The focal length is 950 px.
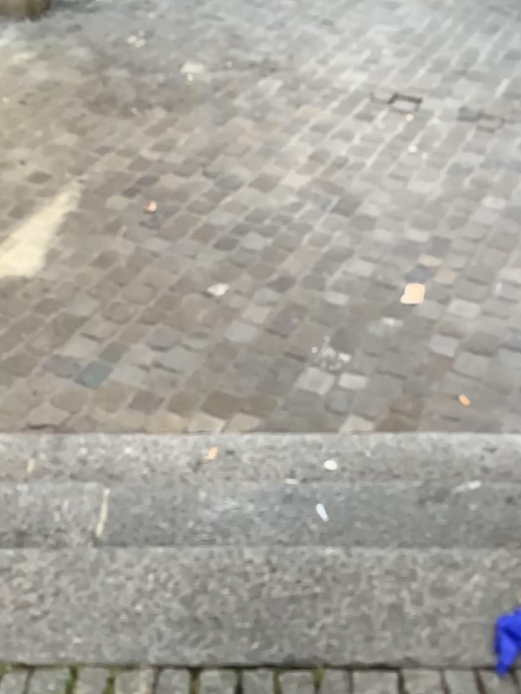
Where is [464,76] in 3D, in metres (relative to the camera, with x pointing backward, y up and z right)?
(-4.38, 1.26, 0.95)

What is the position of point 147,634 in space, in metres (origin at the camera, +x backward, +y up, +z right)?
(-1.67, -0.50, -0.20)

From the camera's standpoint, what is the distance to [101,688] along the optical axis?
5.26ft

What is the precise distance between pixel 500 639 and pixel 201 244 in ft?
6.62

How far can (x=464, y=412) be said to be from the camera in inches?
104

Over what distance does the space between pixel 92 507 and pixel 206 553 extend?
1.25 feet

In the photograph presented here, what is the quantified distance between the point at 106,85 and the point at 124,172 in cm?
84

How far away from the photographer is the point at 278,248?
10.9 feet

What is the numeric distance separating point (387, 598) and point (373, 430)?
2.96 feet

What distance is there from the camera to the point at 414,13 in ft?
16.2

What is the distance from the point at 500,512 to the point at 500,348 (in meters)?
0.92

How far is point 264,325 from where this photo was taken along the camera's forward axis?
3.00m

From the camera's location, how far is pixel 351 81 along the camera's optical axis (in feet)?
14.3

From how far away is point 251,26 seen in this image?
16.0ft

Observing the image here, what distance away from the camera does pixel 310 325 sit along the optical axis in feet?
9.85

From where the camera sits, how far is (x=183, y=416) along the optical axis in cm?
269

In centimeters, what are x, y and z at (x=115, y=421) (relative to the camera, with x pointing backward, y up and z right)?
(-267, -21, -41)

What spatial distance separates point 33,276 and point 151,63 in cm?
180
